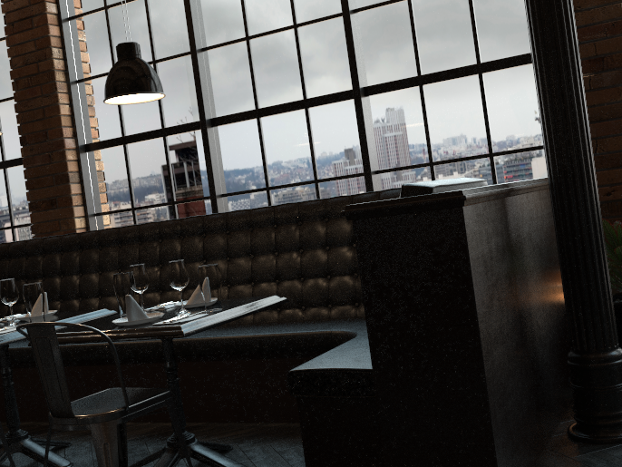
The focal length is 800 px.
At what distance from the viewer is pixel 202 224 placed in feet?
17.4

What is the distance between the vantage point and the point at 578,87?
3.45 m

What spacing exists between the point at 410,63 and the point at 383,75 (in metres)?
0.20

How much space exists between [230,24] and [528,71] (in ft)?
7.07

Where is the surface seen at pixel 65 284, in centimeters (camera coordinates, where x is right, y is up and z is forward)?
(-176, -36, 581)

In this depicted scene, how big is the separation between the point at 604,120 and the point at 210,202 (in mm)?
2767

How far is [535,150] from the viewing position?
4.82 metres

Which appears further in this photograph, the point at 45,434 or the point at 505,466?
the point at 45,434

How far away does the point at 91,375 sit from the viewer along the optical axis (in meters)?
5.11

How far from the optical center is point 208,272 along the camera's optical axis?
3630 millimetres

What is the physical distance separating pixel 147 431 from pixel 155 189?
2.07 m

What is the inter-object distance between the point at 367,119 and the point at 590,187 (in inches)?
81.7

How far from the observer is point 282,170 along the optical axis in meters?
5.63

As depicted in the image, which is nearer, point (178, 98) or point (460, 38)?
point (460, 38)

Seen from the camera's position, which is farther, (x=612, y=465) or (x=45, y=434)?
(x=45, y=434)

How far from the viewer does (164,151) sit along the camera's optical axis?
239 inches

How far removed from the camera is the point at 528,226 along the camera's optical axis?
3675 millimetres

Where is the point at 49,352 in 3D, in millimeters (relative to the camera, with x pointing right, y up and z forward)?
(-1040, -471, 3222)

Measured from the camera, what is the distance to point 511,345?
126 inches

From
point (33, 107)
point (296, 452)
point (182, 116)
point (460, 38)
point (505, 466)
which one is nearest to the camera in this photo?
point (505, 466)

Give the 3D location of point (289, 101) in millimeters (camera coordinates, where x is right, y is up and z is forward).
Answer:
(-147, 919, 5552)

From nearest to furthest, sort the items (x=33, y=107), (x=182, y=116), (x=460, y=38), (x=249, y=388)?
(x=249, y=388) → (x=460, y=38) → (x=182, y=116) → (x=33, y=107)

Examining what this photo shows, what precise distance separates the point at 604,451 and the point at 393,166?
95.2 inches
